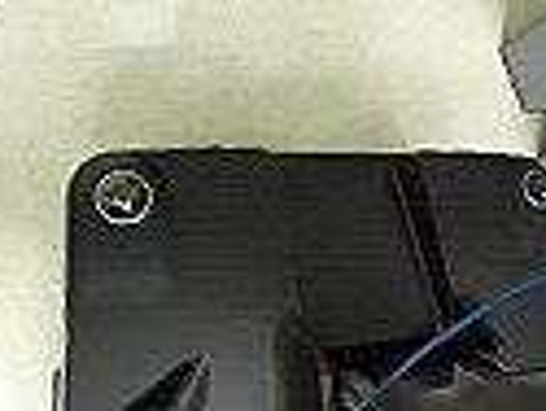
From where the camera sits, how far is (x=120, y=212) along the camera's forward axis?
0.380m

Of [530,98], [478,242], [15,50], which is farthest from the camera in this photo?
[530,98]

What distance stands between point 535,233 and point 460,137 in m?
0.436

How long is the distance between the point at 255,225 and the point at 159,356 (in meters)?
0.159

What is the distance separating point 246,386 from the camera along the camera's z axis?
37.6cm

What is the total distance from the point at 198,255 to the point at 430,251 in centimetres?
28.7

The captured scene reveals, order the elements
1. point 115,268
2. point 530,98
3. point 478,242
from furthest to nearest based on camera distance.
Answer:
point 530,98
point 478,242
point 115,268

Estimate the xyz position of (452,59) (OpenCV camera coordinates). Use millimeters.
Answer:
(424, -347, 947)

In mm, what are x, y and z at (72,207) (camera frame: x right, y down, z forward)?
(-192, 2, 375)

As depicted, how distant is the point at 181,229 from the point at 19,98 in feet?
1.468

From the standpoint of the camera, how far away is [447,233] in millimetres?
493

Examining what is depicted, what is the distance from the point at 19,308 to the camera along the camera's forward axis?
0.595 meters

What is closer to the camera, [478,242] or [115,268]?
[115,268]

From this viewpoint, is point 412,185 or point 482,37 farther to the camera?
point 482,37

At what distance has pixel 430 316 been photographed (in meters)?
0.485

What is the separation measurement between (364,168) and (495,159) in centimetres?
18.4

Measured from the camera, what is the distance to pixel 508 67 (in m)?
0.993

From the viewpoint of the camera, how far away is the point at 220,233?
1.354 feet

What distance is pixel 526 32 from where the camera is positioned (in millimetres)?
936

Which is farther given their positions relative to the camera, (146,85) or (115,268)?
(146,85)

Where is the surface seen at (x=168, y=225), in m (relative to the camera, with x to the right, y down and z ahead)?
(-0.106, 0.020, 0.400)

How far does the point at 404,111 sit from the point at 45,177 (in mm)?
722

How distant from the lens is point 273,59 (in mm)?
803
